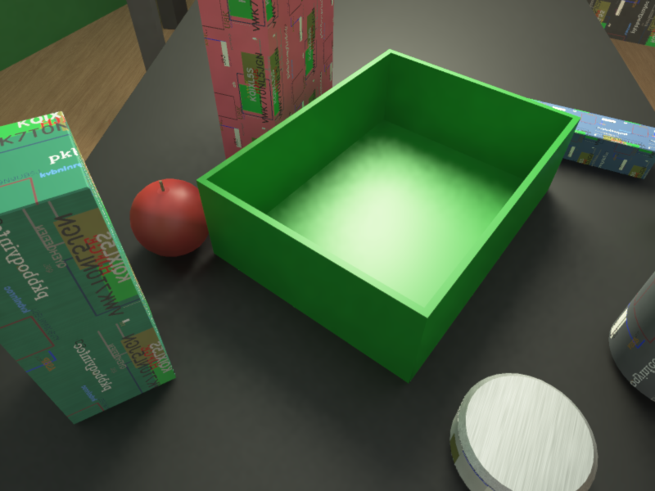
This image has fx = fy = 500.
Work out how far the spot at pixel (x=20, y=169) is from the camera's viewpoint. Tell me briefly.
Estimated at 9.4 in.

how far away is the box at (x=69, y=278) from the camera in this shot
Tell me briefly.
10.2 in from the camera.

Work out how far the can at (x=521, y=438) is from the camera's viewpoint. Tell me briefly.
It's roughly 12.1 in from the lens.

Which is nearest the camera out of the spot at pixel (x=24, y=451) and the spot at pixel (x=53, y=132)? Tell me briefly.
Should be the spot at pixel (x=53, y=132).

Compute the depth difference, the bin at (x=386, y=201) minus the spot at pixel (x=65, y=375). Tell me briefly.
Around 7.5 in, I think.

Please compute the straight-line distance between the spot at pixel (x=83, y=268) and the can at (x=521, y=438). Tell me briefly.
Approximately 10.8 in.

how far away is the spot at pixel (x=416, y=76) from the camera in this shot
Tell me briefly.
I'd estimate 20.8 in.

